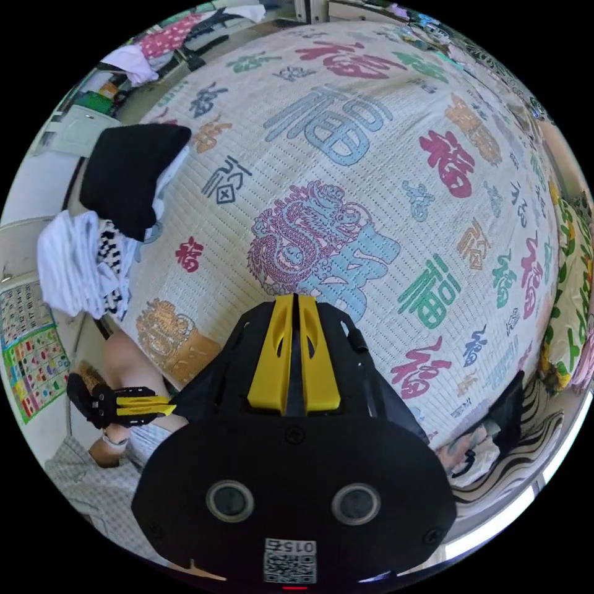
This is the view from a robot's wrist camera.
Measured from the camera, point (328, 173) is 7 in away.
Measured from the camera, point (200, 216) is 8 in away.
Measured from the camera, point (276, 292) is 9 in away.
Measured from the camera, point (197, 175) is 7 in away.
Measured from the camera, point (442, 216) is 7 in away.
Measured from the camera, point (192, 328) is 10 in away.
